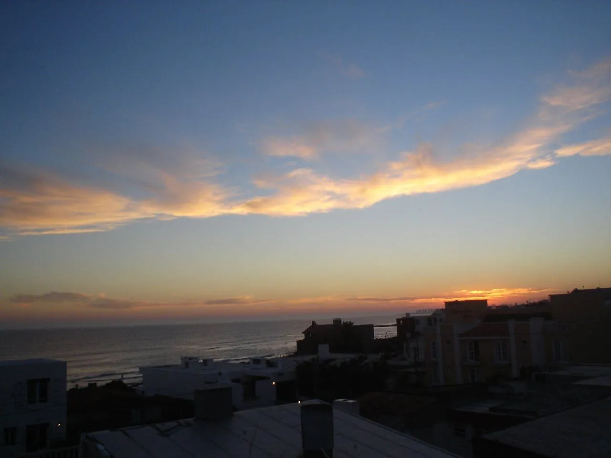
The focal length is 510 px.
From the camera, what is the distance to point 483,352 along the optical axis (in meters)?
39.6

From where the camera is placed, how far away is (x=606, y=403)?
15.0 meters

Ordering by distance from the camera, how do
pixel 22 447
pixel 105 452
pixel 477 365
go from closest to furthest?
pixel 105 452
pixel 22 447
pixel 477 365

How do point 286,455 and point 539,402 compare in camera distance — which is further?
point 539,402

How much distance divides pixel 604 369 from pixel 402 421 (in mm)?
10968

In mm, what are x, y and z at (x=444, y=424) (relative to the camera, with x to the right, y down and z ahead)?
(5899, 8315, 21688)

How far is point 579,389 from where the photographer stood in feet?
63.5

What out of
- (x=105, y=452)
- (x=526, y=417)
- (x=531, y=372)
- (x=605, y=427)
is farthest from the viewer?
(x=531, y=372)

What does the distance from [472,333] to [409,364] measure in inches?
449

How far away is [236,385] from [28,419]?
15.9 m

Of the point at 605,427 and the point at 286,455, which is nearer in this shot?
the point at 286,455

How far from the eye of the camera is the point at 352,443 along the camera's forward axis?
983 centimetres

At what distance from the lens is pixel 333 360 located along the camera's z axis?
53.0 metres

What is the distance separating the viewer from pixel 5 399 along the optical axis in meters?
26.3

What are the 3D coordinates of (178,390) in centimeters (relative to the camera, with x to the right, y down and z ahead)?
(-1095, 1392, 4406)

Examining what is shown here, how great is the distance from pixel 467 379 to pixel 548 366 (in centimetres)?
680

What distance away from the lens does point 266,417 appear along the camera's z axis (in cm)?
1102

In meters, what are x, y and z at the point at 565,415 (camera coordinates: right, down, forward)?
(7.22, 5.19, 14.16)

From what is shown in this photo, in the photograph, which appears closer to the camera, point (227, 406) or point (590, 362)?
point (227, 406)

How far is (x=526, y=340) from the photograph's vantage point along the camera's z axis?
122ft

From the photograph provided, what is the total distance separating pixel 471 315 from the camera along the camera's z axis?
54.0m

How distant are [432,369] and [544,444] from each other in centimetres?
3189

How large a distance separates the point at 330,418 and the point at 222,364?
150 feet
